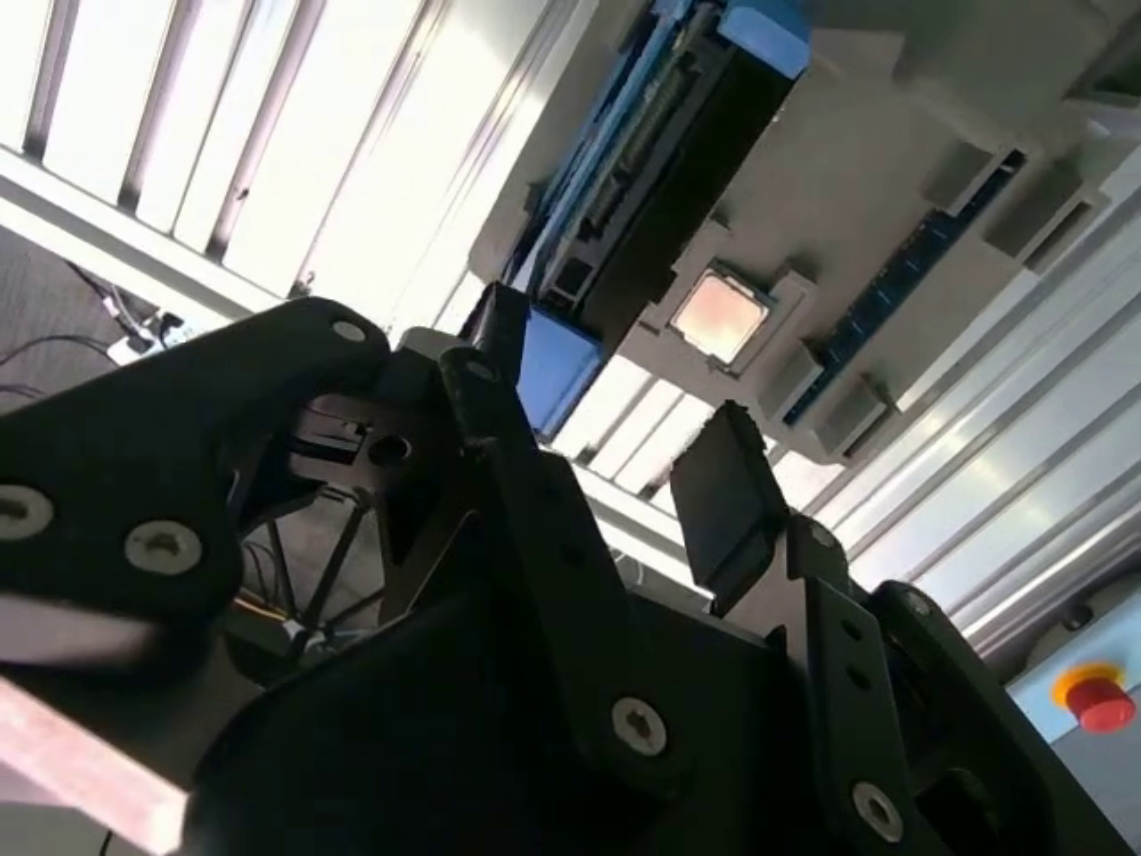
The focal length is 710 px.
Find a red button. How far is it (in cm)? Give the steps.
Location: (1102, 708)
Opposite edges: (1078, 719), (1121, 691)
Span in pixels = sqrt((1121 - 1078)^2 + (719 - 691)^2) = 51 px
Actual span: about 2.6 cm
Distance from the camera = focal length * actual span / span in pixels = 710 * 2.6 / 51 = 36.2 cm
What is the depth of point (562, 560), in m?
0.078
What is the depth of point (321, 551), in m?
1.509
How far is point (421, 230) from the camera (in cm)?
31.0
